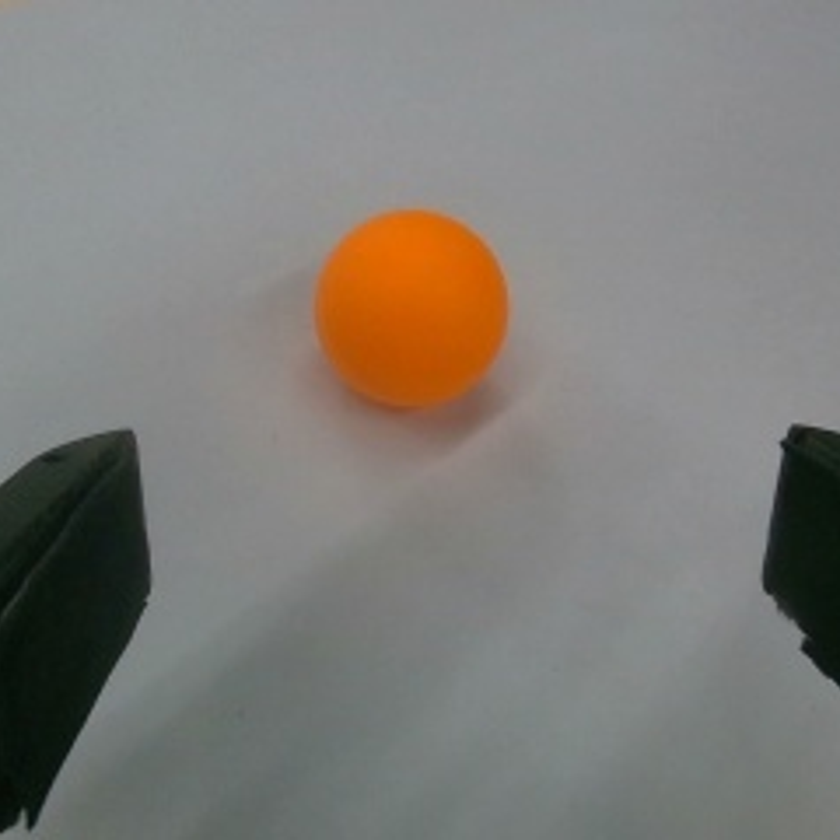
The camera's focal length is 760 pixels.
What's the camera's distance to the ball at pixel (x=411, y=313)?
14.3 cm.
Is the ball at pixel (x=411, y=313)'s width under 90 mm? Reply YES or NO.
YES.
